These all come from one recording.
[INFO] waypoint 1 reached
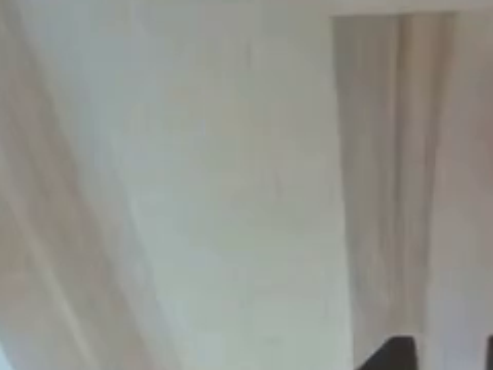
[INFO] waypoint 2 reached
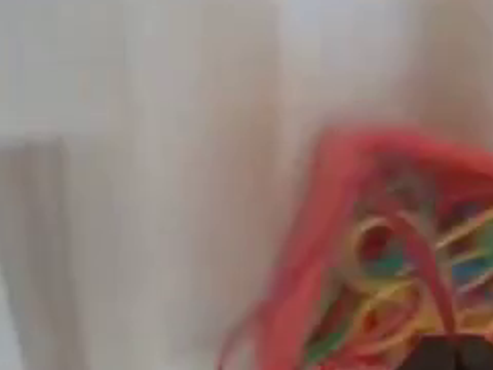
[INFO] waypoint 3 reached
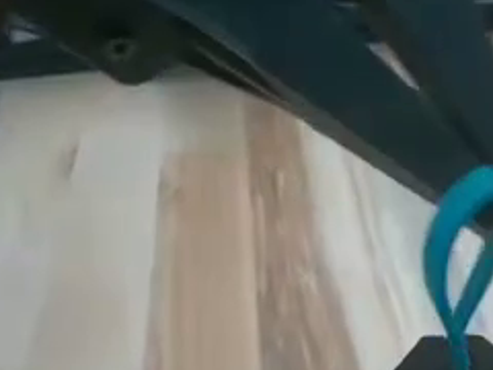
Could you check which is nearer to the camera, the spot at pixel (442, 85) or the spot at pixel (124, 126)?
The spot at pixel (442, 85)

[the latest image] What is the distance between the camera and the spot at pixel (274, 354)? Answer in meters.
0.252 m

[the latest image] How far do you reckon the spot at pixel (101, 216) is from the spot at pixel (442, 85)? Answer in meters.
0.270 m

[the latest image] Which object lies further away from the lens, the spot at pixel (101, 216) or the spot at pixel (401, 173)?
The spot at pixel (101, 216)

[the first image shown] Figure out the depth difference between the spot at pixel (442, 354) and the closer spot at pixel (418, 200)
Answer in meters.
0.028 m

